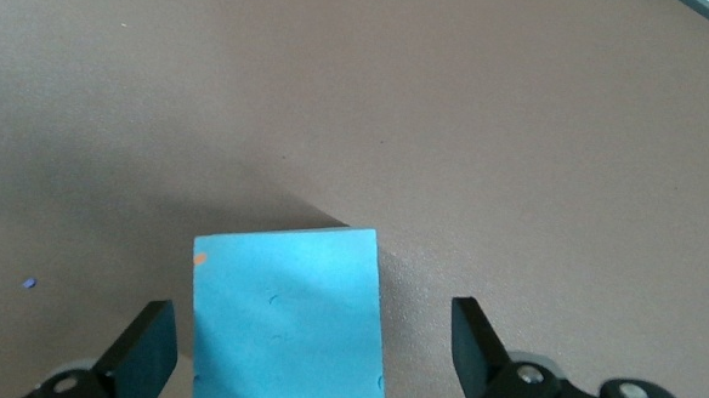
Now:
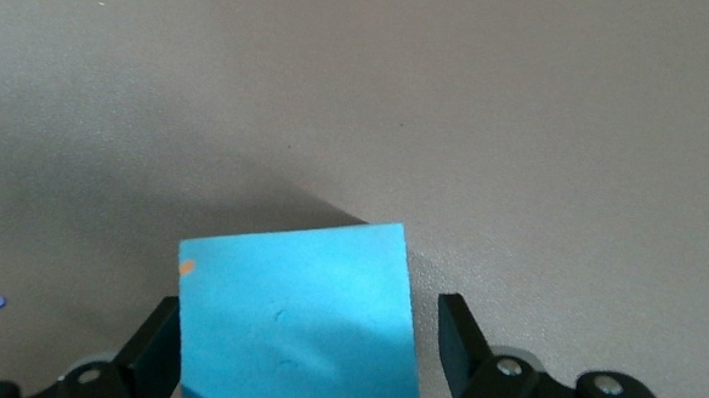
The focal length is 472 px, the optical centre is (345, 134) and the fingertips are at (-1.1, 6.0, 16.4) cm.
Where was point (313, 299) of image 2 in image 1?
[301, 287]
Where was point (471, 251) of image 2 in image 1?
[436, 253]
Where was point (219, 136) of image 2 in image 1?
[223, 146]
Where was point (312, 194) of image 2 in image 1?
[302, 199]
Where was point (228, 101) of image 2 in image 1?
[232, 115]
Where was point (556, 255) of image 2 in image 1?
[508, 258]
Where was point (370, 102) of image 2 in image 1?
[356, 120]
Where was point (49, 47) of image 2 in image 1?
[76, 61]
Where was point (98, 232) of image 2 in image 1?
[117, 225]
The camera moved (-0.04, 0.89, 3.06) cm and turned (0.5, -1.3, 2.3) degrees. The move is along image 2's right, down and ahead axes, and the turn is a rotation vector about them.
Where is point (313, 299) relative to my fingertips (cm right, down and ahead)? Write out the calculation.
Match in image 1: (301, 287)
Lens distortion: small
Without the rotation = (301, 287) rotated by (-0.5, 1.3, -2.3) degrees = (318, 293)
Disparity in y = 293 - 299 = -6 px, too small to triangulate
Depth by eye ≈ 12.6 cm
Right of the camera = (x - centre x) × depth / focal length = (313 - 345) × 12.6 / 472 = -0.9 cm
Down from the camera = (y - centre y) × depth / focal length = (299 - 134) × 12.6 / 472 = 4.4 cm
From the fingertips = (right, down, depth) - fingertips = (-0.9, 4.4, 12.6) - (-1.1, 6.0, 16.4) = (0.2, -1.6, -3.8) cm
Is that point where the fingertips would close? no
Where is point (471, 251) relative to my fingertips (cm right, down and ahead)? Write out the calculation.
Match in image 1: (436, 253)
Lens distortion: small
Without the rotation = (436, 253) rotated by (-0.5, 1.3, -2.3) degrees = (452, 254)
Disparity in x = 452 - 471 = -19 px
Pixels from centre = 452 - 345 = 107 px
Depth = (focal length × move right - pixels from centre × move ahead) / disparity = (472 × (-0.04) - 107 × 3.06) / (-19) = (-18.88 - 327.42) / (-19) = -346.3 / (-19) = 18.2 cm
Right of the camera = (x - centre x) × depth / focal length = (471 - 345) × 18.2 / 472 = 4.9 cm
Down from the camera = (y - centre y) × depth / focal length = (251 - 134) × 18.2 / 472 = 4.5 cm
From the fingertips = (right, down, depth) - fingertips = (4.9, 4.5, 18.2) - (-1.1, 6.0, 16.4) = (6.0, -1.5, 1.8) cm
Is that point where the fingertips would close? no
